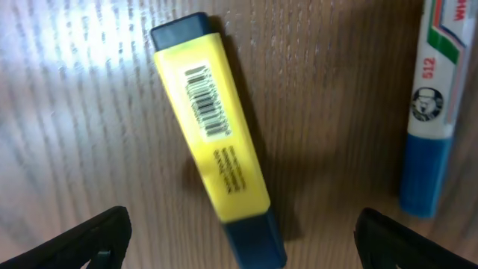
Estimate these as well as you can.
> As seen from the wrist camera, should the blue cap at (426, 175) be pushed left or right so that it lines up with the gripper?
left
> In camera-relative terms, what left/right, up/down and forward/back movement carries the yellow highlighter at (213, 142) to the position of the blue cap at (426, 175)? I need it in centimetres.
8.8 to the right / 1.4 down / 0.7 forward
